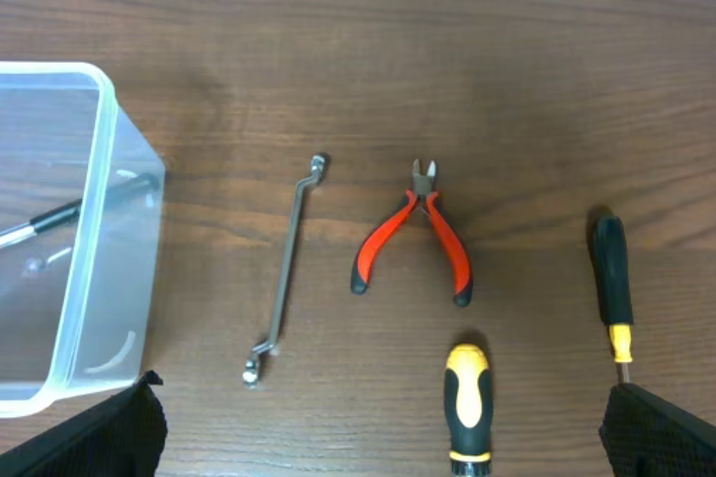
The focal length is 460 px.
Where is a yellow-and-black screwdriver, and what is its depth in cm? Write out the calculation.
Location: (466, 381)
Edge pixels: (449, 427), (489, 427)
Size in pixels = 489 - 449 = 40 px
Actual size ~ 2.3 cm
Distance from the camera = focal length * actual size / size in pixels = 460 * 2.3 / 40 = 26.4 cm
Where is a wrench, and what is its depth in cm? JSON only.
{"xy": [264, 347], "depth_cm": 29.9}
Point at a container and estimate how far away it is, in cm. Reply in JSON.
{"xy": [40, 304], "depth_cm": 31.2}
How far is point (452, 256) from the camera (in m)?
0.31
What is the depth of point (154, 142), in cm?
34.8
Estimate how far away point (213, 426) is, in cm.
29.4
